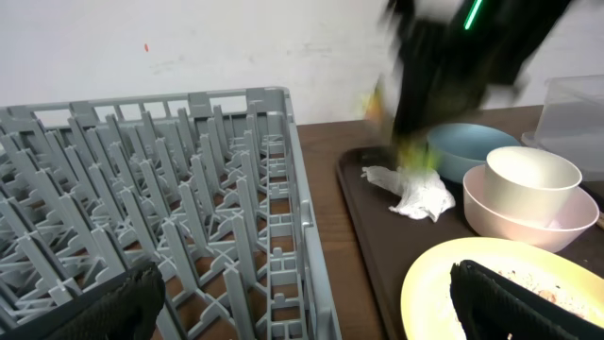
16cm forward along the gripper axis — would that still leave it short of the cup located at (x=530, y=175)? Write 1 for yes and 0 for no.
1

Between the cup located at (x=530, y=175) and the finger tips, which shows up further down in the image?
The finger tips

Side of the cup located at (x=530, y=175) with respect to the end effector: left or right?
Right!

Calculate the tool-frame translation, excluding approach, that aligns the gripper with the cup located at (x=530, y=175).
23.9cm to the right, 7.3cm down

